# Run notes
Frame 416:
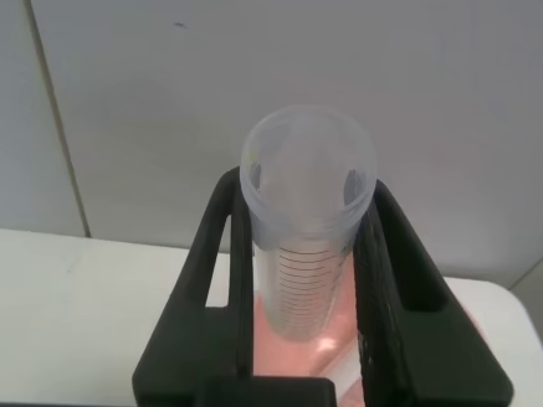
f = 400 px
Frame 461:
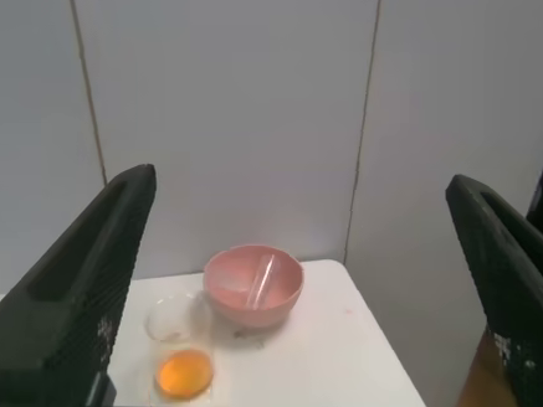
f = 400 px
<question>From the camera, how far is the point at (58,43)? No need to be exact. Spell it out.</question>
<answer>Forty-nine centimetres</answer>
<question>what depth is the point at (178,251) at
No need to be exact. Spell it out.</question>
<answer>Sixty-seven centimetres</answer>
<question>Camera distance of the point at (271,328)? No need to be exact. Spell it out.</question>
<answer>Fifty-nine centimetres</answer>
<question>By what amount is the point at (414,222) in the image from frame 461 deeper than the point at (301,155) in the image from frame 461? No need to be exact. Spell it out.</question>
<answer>Twelve centimetres</answer>
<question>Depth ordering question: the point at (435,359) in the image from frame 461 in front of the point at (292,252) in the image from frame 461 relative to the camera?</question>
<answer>No</answer>
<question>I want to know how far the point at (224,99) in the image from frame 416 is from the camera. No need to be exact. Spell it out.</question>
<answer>Twenty-four centimetres</answer>
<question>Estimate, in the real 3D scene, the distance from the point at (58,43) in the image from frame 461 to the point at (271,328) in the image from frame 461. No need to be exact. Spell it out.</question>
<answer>Forty-seven centimetres</answer>
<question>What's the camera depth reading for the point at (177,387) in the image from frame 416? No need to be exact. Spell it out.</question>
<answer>Six centimetres</answer>
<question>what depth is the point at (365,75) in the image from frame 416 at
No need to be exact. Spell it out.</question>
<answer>Twenty-three centimetres</answer>
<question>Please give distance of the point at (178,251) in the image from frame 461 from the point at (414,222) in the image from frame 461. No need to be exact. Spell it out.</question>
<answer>Forty-three centimetres</answer>
